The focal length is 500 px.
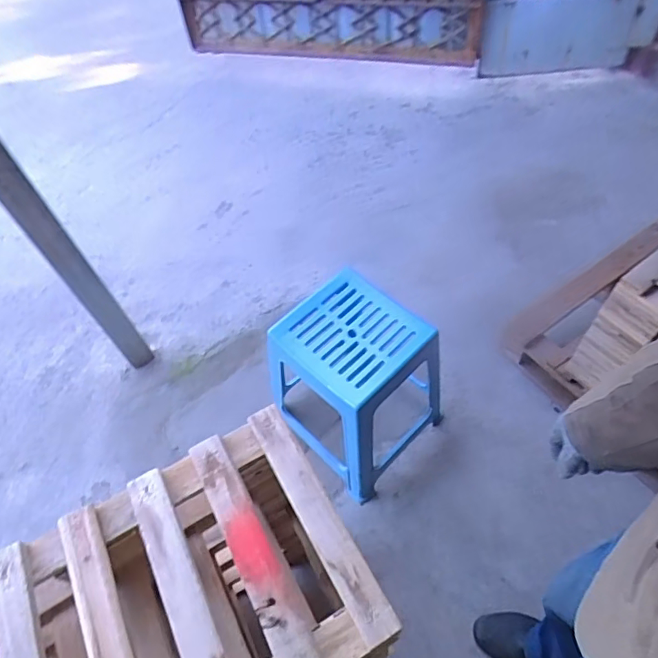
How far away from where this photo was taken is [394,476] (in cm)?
132.1

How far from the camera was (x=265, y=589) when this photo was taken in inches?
25.18

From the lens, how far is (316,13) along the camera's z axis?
1.836 m

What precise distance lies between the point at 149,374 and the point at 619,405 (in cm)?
131.9

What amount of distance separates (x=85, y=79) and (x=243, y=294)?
3.385ft

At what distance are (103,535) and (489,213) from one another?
1.623m

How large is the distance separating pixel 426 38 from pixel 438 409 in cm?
152.2

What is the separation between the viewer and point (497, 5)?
203.2cm

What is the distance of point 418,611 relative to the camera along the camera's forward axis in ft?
3.777

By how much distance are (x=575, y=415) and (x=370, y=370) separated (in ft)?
1.529

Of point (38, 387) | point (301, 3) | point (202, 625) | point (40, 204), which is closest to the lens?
point (202, 625)

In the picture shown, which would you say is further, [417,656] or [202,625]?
[417,656]

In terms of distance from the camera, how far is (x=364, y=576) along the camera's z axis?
0.635m

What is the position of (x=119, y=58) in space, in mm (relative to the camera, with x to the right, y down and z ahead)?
(-776, -1002, 1839)

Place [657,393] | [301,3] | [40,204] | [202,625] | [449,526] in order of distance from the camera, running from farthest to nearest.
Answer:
[301,3] > [449,526] > [40,204] > [202,625] > [657,393]

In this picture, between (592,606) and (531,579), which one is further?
(531,579)

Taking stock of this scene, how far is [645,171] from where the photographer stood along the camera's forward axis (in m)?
1.757

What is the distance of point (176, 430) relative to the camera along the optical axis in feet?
4.800

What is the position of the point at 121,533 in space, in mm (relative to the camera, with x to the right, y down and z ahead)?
(-294, 289, 703)

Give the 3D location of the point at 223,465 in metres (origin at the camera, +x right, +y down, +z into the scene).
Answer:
(-0.154, 0.200, 0.726)

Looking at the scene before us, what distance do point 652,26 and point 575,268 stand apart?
1.242 meters

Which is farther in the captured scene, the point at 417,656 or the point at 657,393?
the point at 417,656

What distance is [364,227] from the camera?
1747mm
